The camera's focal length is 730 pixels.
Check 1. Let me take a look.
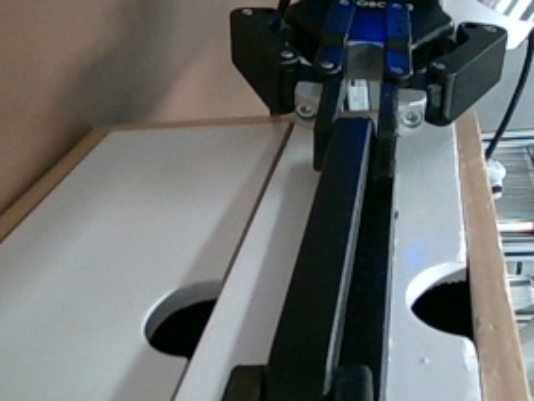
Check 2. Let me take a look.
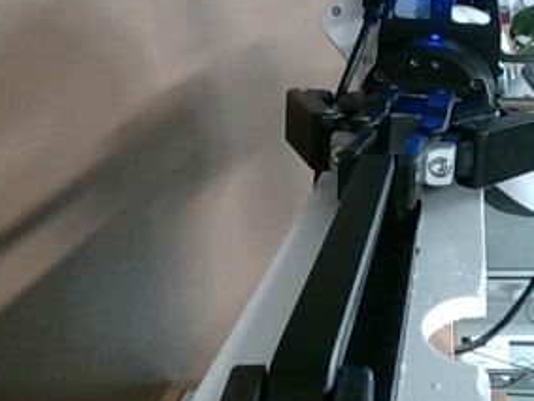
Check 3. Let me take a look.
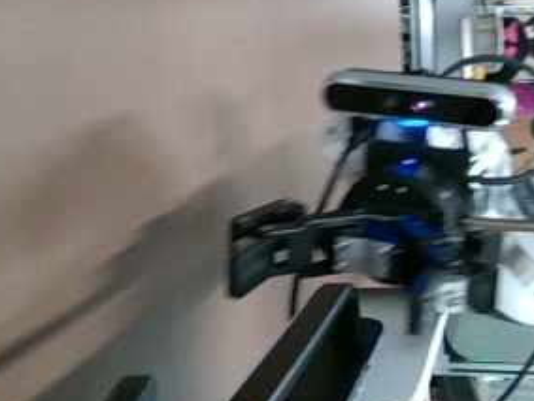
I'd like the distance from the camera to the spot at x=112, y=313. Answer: The camera is 438 millimetres from the spot at x=112, y=313.
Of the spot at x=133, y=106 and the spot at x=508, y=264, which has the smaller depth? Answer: Pretty sure it's the spot at x=133, y=106.
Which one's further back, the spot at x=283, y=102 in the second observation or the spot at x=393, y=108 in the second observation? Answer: The spot at x=283, y=102 in the second observation is more distant.
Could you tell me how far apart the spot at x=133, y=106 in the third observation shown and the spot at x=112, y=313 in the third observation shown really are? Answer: I get 123 millimetres.
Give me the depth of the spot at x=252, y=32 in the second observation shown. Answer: About 644 millimetres from the camera.
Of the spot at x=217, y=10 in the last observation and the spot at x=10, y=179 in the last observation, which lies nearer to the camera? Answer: The spot at x=10, y=179 in the last observation, it seems.
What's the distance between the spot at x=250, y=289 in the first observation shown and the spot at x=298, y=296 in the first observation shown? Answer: About 79 millimetres, straight-line.
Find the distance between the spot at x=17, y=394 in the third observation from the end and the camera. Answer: Roughly 239 millimetres from the viewpoint.
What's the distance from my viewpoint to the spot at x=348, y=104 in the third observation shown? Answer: Depth: 431 millimetres.
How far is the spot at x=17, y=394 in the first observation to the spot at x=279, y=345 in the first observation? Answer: Roughly 113 millimetres.
